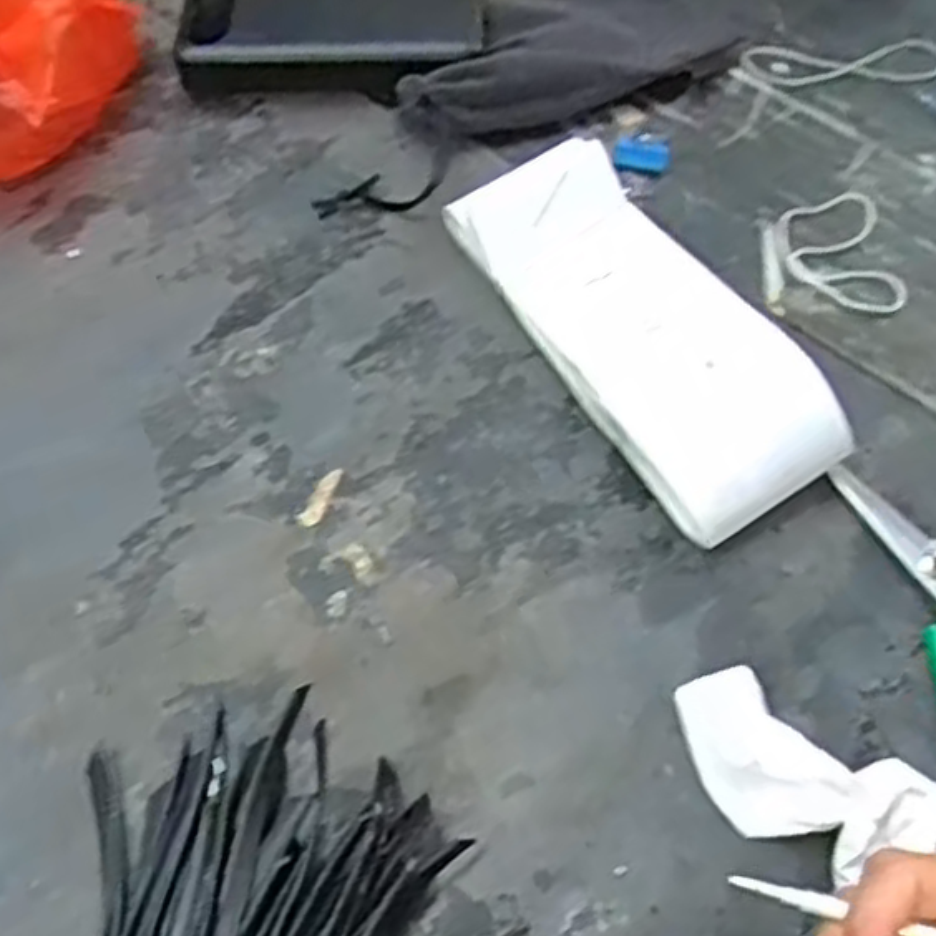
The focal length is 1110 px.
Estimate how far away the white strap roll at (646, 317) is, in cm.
48.7
